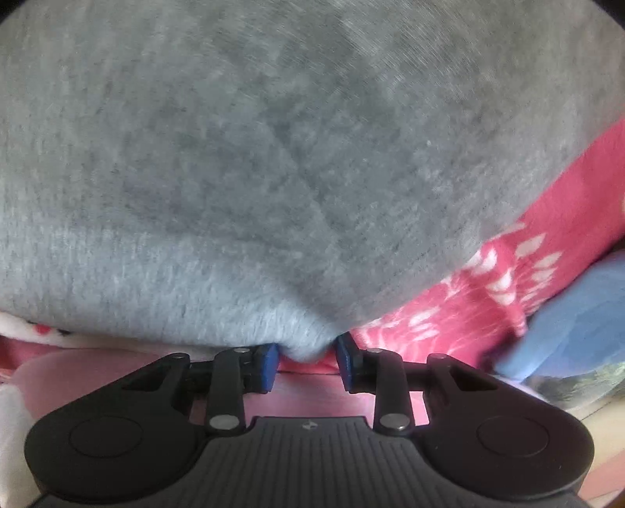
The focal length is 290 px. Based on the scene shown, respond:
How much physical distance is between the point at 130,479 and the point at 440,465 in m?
0.058

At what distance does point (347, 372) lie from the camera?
3.75 inches

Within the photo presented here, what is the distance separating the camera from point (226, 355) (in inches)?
3.72

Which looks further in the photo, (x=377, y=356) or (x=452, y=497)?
(x=377, y=356)

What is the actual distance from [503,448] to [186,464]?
64 millimetres

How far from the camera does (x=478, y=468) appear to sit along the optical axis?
40 millimetres

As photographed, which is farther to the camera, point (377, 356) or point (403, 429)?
point (377, 356)

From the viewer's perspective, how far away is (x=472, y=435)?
0.160 feet

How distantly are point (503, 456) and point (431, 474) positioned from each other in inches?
0.67

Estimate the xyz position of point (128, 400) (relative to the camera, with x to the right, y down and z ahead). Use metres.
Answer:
(-0.046, 0.033, 0.058)

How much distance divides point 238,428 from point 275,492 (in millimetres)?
20

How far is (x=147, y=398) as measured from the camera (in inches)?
2.38

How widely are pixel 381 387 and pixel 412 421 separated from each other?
0.016 meters

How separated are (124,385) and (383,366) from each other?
77mm

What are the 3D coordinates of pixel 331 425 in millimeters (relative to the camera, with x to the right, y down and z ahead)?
(4, 34, 57)

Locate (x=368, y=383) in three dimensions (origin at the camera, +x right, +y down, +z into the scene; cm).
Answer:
(1.9, 3.9, 9.3)

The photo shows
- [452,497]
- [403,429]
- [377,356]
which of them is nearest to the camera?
[452,497]

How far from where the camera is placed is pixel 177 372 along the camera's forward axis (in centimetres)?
7.5

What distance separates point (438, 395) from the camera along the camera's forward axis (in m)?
0.071

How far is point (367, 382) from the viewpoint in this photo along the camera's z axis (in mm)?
93

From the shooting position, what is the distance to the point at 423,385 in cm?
8.2

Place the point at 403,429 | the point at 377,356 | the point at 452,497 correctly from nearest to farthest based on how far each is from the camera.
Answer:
the point at 452,497
the point at 403,429
the point at 377,356

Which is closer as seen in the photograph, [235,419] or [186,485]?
[186,485]
